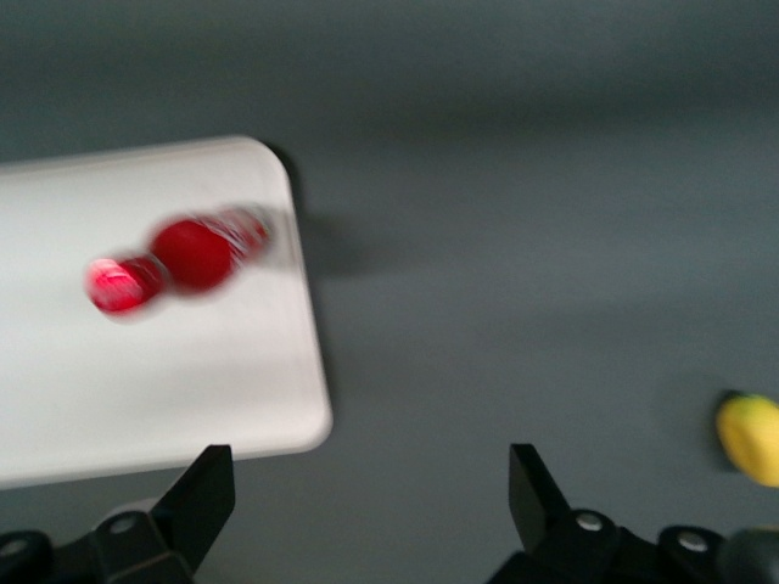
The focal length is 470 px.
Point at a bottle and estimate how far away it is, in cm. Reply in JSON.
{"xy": [184, 258], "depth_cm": 24.7}
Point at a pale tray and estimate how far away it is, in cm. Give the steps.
Location: (184, 389)
Endpoints: (128, 151), (168, 466)
Size in the image = √((168 − 128)² + (466 − 151)²) = 318 px
Actual size ≈ 27.5 cm
Depth = focal length × actual size / size in the image = 470 × 27.5 / 318 = 40.6 cm
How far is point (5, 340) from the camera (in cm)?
38.9
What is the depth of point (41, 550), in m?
0.091
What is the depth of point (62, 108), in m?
0.350
